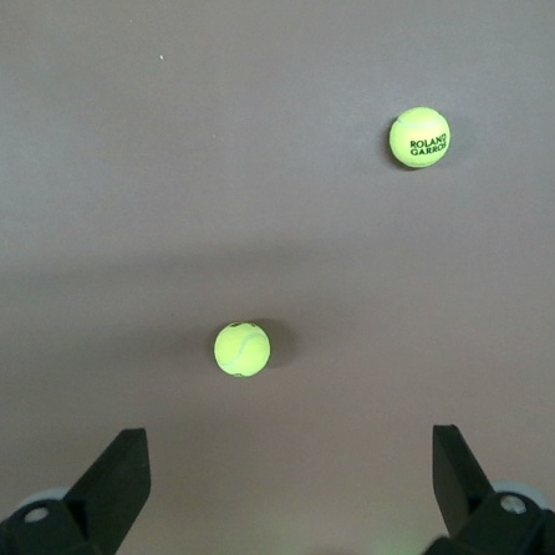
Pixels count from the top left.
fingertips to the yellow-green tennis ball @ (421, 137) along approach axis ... 15.3in
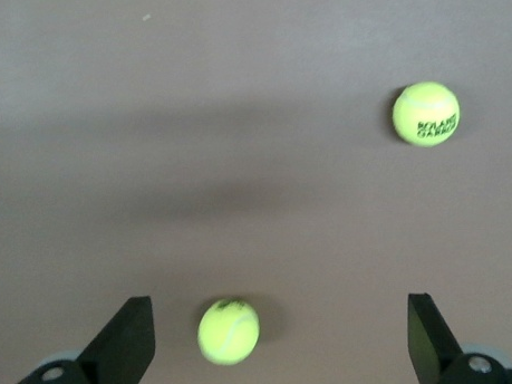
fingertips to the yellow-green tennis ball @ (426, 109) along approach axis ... 11.2in
